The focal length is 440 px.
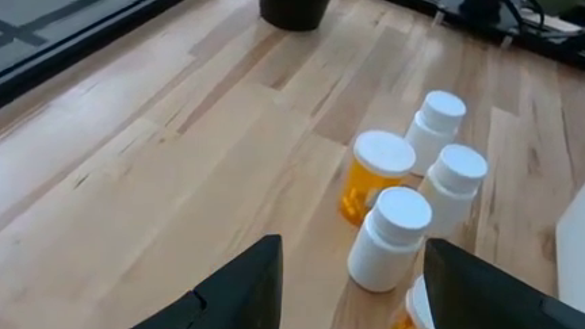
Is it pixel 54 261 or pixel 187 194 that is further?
pixel 187 194

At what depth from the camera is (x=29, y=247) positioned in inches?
11.44

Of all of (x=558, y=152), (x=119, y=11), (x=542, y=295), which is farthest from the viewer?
(x=119, y=11)

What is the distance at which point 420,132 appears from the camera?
0.380 m

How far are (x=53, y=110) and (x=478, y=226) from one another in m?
0.378

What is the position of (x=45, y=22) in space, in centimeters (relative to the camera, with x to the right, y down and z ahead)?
(-118.0, -67.9, 219.8)

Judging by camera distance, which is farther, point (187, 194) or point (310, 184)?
point (310, 184)

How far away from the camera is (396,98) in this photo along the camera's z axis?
49.6 cm

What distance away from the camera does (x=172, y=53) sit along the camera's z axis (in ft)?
1.600

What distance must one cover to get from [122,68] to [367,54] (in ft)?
0.947

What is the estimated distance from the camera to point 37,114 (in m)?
0.383

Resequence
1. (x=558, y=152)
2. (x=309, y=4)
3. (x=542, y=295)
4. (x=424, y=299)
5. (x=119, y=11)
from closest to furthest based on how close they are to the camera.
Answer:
(x=542, y=295), (x=424, y=299), (x=558, y=152), (x=119, y=11), (x=309, y=4)

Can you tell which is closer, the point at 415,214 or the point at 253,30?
the point at 415,214

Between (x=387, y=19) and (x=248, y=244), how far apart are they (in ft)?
1.517

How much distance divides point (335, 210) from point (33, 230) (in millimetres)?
214

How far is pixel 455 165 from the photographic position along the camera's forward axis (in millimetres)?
310

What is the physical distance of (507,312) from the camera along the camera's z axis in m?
0.065

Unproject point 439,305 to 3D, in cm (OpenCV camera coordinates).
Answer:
(3.2, 3.1, 9.2)

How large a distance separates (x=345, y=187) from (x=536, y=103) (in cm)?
34.4

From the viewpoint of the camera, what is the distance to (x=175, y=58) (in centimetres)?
48.0

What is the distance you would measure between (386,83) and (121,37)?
300 millimetres

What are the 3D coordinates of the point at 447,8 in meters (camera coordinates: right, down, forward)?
(0.237, -0.237, 0.662)

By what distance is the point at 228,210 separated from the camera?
1.105 ft
